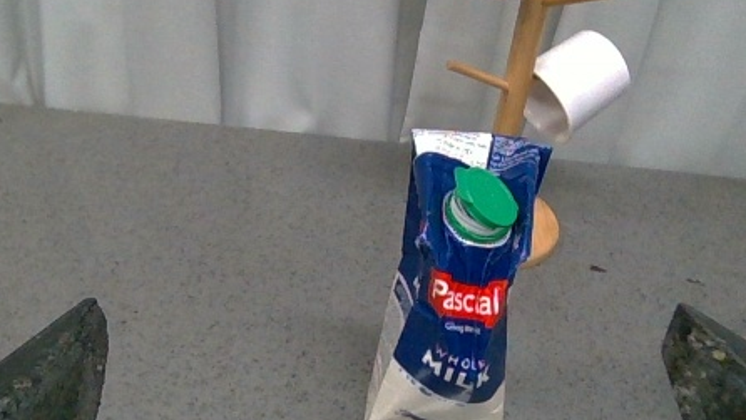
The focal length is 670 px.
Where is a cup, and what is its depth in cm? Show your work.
Pixel: (581, 74)
Edges: (529, 119), (614, 46)
Span in the image = √((614 − 529)² + (119 − 46)²) = 112 px
Real span ≈ 8.6 cm
Distance from the camera = focal length × real span ÷ span in the image = 670 × 8.6 ÷ 112 = 51.4 cm
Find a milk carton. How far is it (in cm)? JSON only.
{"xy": [437, 394], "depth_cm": 30.8}
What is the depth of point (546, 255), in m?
0.570
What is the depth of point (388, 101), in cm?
70.1
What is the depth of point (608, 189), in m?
0.673
